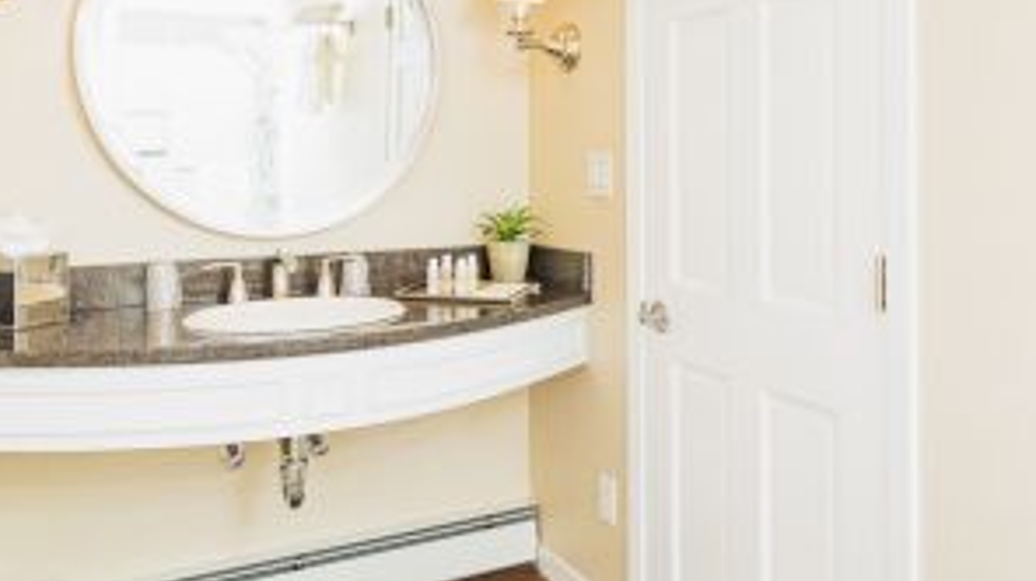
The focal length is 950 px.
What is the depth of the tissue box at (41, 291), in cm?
230.1
